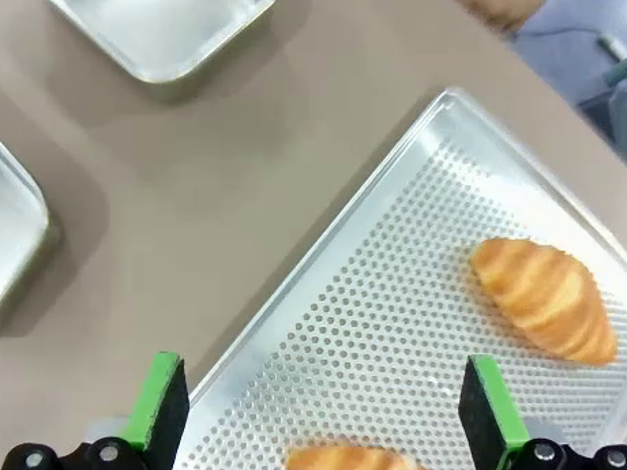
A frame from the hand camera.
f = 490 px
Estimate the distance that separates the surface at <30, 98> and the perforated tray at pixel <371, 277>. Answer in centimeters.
28.2 centimeters

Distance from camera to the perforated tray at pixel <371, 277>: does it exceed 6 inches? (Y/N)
Y

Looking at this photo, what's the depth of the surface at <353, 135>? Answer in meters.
0.348 meters

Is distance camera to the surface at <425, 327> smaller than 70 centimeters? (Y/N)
Y

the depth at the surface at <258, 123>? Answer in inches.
13.3 inches

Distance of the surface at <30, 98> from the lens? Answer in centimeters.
31.5 centimeters

